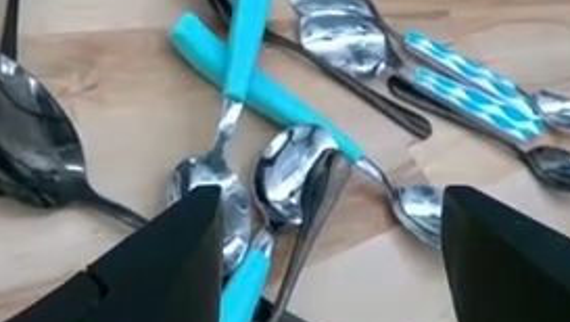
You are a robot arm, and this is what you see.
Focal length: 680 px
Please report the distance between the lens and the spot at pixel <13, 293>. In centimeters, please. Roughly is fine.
22 cm.
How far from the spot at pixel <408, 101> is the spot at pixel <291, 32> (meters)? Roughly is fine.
0.09 m.
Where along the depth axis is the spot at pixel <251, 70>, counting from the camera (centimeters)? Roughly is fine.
31 cm.
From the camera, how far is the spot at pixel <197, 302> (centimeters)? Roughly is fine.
9 cm.
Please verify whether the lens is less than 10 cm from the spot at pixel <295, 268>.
No.
